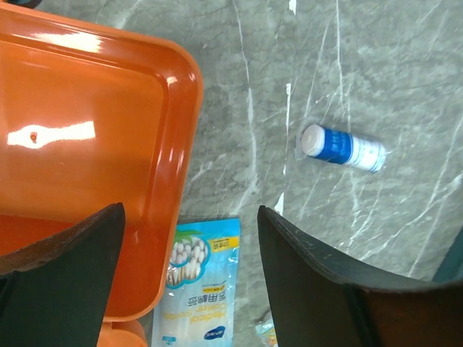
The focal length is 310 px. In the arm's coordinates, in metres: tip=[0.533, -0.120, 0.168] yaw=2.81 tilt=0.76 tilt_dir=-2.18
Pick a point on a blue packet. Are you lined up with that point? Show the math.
Blue packet: pixel (194, 310)
Spot straight below the gripper: (180, 199)
Offset right in the image ≈ 0.035 m
Offset up in the image ≈ -0.149 m
Image right, in the arm's axes = (cos(yaw), sin(yaw)) = (cos(2.81), sin(2.81)) = (-0.946, 0.326)
Image up, in the arm's axes = (-sin(yaw), cos(yaw)) = (-0.326, -0.946)
Move = offset right × image right + offset up × image up = 0.035 × (-0.946, 0.326) + (-0.149) × (-0.326, -0.946) = (0.015, 0.152) m
New position = tip + move = (0.533, -0.120) + (0.015, 0.152) = (0.548, 0.032) m
Distance to move = √(0.015² + 0.152²) = 0.153 m
Lined up (within 0.02 m)? 0.153 ≥ 0.02, so no
